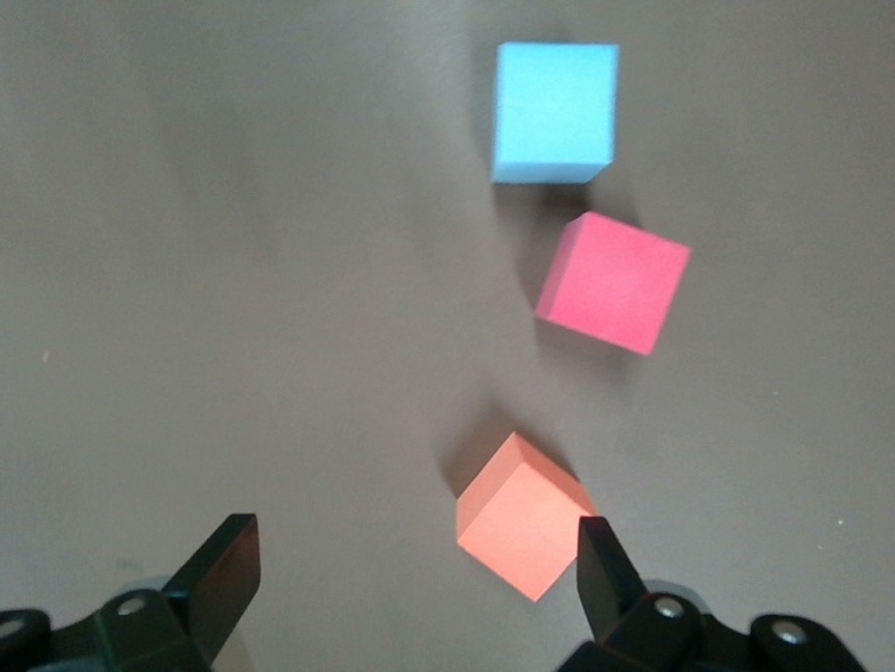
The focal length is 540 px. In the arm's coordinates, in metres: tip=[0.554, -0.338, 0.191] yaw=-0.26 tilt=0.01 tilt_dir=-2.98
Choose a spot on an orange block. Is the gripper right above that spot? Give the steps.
Orange block: at (520, 510)
Going straight down, the gripper lands at: (438, 409)
Gap right in the picture ≈ 0.047 m
Gap up in the picture ≈ -0.045 m
Picture right, in the arm's axes = (cos(yaw), sin(yaw)) = (cos(-0.26), sin(-0.26)) = (0.966, -0.257)
Picture up, in the arm's axes = (-sin(yaw), cos(yaw)) = (0.257, 0.966)
Move = gap right × picture right + gap up × picture up = 0.047 × (0.966, -0.257) + (-0.045) × (0.257, 0.966) = (0.034, -0.056) m
Goal = tip + move = (0.554, -0.338) + (0.034, -0.056) = (0.588, -0.394) m
Distance to move = √(0.034² + (-0.056)²) = 0.066 m
Lined up (within 0.02 m)? 0.066 ≥ 0.02, so no
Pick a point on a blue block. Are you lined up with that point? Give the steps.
Blue block: at (554, 115)
Going straight down, the gripper lands at: (438, 409)
Gap right in the picture ≈ 0.066 m
Gap up in the picture ≈ 0.167 m
Picture right, in the arm's axes = (cos(yaw), sin(yaw)) = (cos(-0.26), sin(-0.26)) = (0.966, -0.257)
Picture up, in the arm's axes = (-sin(yaw), cos(yaw)) = (0.257, 0.966)
Move = gap right × picture right + gap up × picture up = 0.066 × (0.966, -0.257) + 0.167 × (0.257, 0.966) = (0.107, 0.144) m
Goal = tip + move = (0.554, -0.338) + (0.107, 0.144) = (0.661, -0.194) m
Distance to move = √(0.107² + 0.144²) = 0.179 m
Lined up (within 0.02 m)? 0.179 ≥ 0.02, so no
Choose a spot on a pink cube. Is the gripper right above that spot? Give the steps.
Pink cube: at (613, 279)
Going straight down, the gripper lands at: (438, 409)
Gap right in the picture ≈ 0.097 m
Gap up in the picture ≈ 0.082 m
Picture right, in the arm's axes = (cos(yaw), sin(yaw)) = (cos(-0.26), sin(-0.26)) = (0.966, -0.257)
Picture up, in the arm's axes = (-sin(yaw), cos(yaw)) = (0.257, 0.966)
Move = gap right × picture right + gap up × picture up = 0.097 × (0.966, -0.257) + 0.082 × (0.257, 0.966) = (0.115, 0.054) m
Goal = tip + move = (0.554, -0.338) + (0.115, 0.054) = (0.669, -0.284) m
Distance to move = √(0.115² + 0.054²) = 0.127 m
Lined up (within 0.02 m)? 0.127 ≥ 0.02, so no
